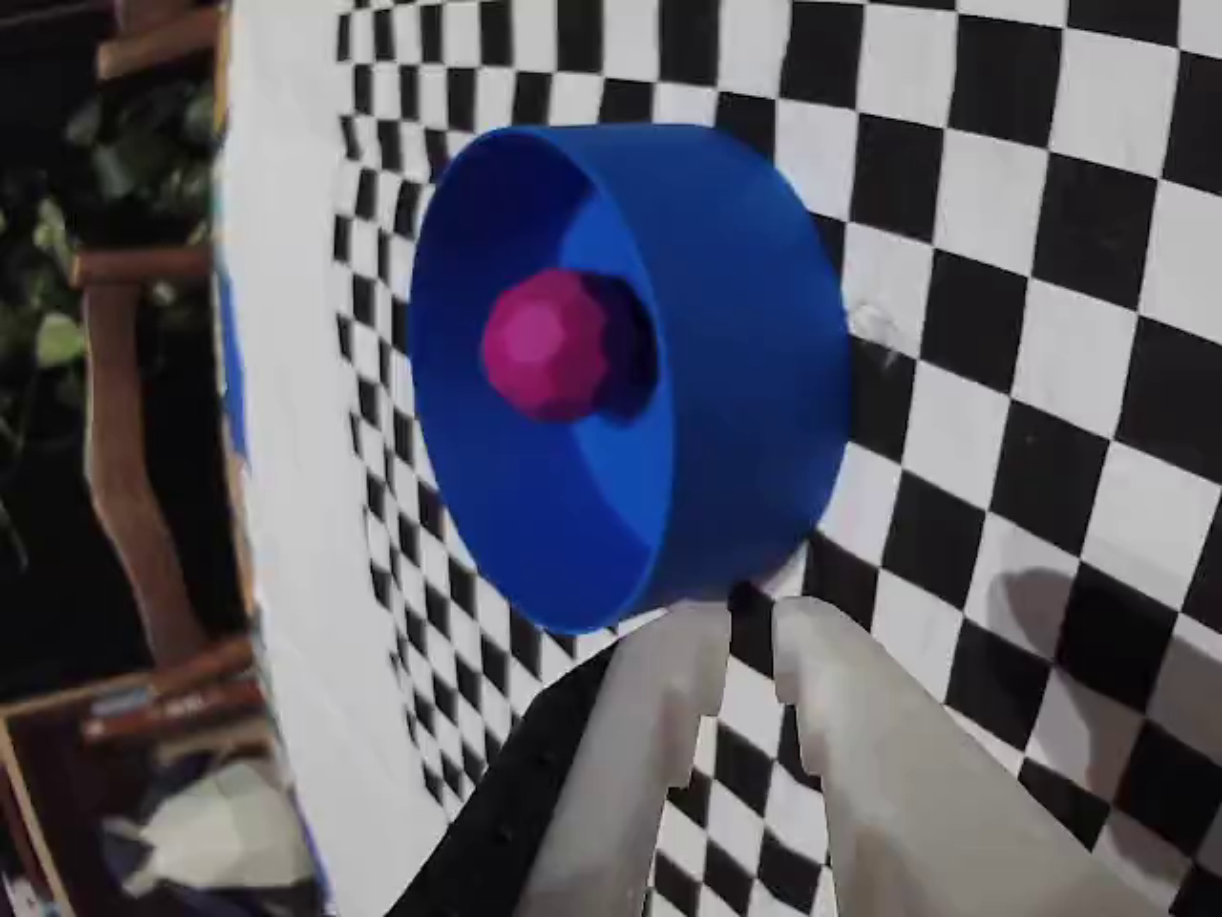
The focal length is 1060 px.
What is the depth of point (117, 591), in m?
1.082
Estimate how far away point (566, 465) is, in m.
0.259
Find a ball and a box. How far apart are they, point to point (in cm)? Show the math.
Ball: pixel (552, 346), depth ≈ 21.3 cm
Box: pixel (757, 362), depth ≈ 17.1 cm
Offset in the image plane ≈ 3.9 cm
Depth offset = 21.3 - 17.1 = 4.2 cm
Straight-line distance = sqrt(offset in the image plane^2 + depth offset^2) = sqrt(3.9^2 + 4.2^2) = 5.7 cm
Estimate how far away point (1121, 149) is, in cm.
13.4
